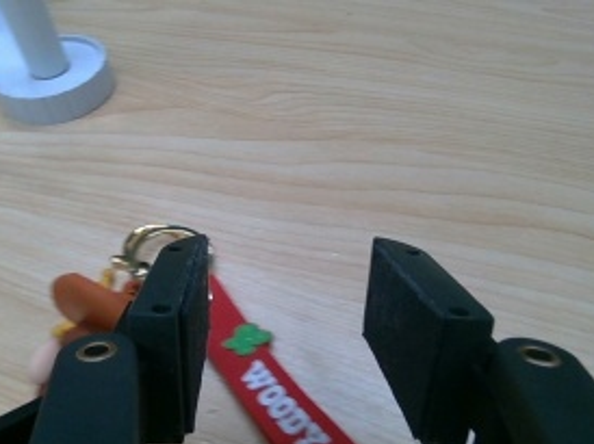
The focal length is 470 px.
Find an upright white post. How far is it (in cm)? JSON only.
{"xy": [37, 37], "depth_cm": 21.6}
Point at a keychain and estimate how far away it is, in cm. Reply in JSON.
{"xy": [269, 390], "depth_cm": 13.6}
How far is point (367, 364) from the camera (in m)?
0.146
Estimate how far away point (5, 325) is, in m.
0.160
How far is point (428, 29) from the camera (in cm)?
27.1
